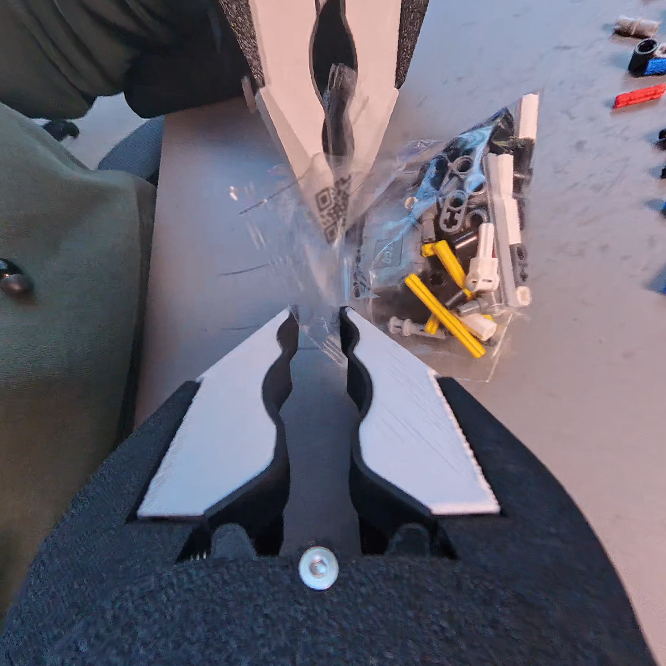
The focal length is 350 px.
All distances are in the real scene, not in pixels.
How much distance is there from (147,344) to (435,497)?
218 millimetres

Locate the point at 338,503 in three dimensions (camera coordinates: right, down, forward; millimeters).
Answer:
(2, 75, 148)

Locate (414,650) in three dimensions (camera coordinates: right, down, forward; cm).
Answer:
(1.0, 4.0, 4.3)

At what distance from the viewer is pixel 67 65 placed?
0.918 ft

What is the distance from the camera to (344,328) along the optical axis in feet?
0.42

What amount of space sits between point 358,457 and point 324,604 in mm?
28

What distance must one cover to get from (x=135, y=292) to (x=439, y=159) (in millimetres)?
198

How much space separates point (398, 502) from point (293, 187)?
135mm

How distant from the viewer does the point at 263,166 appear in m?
0.23

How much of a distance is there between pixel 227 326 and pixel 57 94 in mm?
281

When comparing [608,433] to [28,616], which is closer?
[28,616]

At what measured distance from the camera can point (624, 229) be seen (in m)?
0.14

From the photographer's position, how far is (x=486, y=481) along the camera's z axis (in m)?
0.07

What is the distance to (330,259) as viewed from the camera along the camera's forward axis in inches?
5.59

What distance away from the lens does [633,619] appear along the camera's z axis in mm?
50

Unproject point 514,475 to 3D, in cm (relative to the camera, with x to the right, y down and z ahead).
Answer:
(3.7, 2.9, 7.0)

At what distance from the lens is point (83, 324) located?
20.2cm

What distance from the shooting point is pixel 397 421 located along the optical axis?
82mm

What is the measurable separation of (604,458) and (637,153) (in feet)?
0.39

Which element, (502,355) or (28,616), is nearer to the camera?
(28,616)
